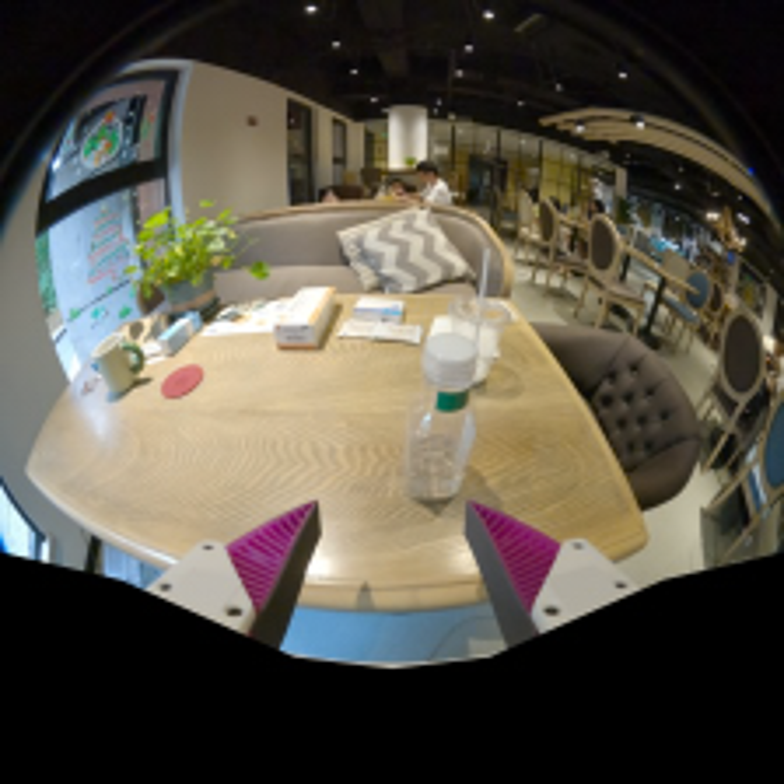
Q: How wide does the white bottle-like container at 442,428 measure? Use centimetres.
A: Roughly 4.9 cm.
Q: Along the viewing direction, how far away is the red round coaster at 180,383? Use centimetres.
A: It's 43.2 cm away.
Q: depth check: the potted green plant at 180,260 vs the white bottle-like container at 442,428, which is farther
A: The potted green plant, it's more distant.
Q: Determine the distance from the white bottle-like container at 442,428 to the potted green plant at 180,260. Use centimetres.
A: Around 62.8 cm.
